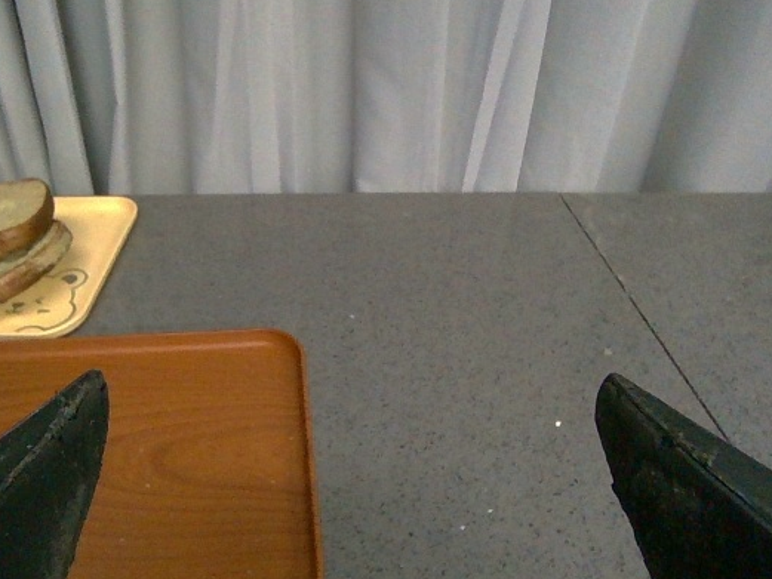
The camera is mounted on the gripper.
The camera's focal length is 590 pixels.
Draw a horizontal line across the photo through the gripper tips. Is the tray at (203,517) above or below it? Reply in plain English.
In the photo, the tray at (203,517) is below the gripper tips.
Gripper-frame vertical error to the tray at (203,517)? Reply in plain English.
Looks like 0.233 metres down.
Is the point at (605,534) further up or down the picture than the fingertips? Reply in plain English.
The point at (605,534) is further down in the picture.
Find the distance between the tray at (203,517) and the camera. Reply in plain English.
0.342 metres.
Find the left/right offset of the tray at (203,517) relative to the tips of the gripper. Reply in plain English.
It's 0.067 metres left.
